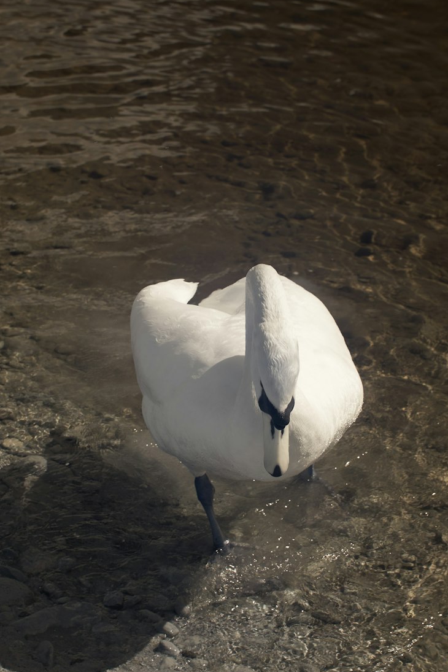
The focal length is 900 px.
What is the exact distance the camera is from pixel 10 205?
21.6ft

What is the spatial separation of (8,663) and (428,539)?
1.86 meters

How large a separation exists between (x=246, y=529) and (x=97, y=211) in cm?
311

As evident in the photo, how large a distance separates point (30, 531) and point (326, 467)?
1.45m

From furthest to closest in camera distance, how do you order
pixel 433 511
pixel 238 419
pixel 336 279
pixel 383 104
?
pixel 383 104
pixel 336 279
pixel 433 511
pixel 238 419

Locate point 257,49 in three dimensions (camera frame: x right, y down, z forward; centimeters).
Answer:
(32, -278, 868)

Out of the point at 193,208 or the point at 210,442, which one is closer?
the point at 210,442

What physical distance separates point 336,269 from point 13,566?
116 inches

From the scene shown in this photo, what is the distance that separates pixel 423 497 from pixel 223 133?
4.12m

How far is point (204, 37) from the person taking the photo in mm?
8931

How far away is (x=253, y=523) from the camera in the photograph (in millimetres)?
4213

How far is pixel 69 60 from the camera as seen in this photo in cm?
860

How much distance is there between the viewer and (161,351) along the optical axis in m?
3.93

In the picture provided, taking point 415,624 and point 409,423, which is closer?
point 415,624

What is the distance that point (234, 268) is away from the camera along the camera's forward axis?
5.93 m

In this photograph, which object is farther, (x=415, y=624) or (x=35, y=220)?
(x=35, y=220)

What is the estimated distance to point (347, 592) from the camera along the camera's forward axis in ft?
12.4

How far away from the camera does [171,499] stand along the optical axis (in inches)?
171

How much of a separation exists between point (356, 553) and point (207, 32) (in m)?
6.47

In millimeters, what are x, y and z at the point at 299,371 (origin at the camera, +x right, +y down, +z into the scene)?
(289, 136, 3455)

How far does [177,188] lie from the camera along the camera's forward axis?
22.2 feet

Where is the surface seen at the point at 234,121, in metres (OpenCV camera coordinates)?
(0.09, -1.81, 7.59)

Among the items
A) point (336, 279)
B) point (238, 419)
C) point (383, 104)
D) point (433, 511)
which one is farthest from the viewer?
point (383, 104)
